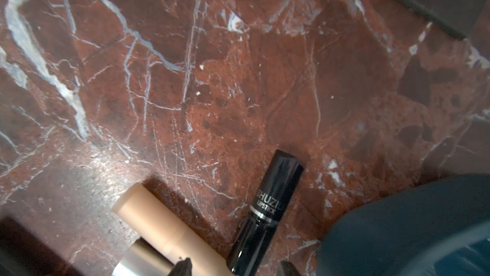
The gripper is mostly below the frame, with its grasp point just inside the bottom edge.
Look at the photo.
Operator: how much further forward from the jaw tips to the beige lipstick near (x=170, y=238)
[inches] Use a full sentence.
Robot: The fingertips would draw even with the beige lipstick near (x=170, y=238) after a forward move of 0.9 inches.
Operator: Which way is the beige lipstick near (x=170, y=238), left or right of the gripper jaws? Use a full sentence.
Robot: Relative to the end effector, the beige lipstick near (x=170, y=238) falls on the left.
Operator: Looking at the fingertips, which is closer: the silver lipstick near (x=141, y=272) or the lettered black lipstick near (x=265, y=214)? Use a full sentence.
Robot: Of the silver lipstick near (x=141, y=272) and the lettered black lipstick near (x=265, y=214), the manipulator's fingertips sit nearer to the lettered black lipstick.
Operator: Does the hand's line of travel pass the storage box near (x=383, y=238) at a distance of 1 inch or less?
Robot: No.
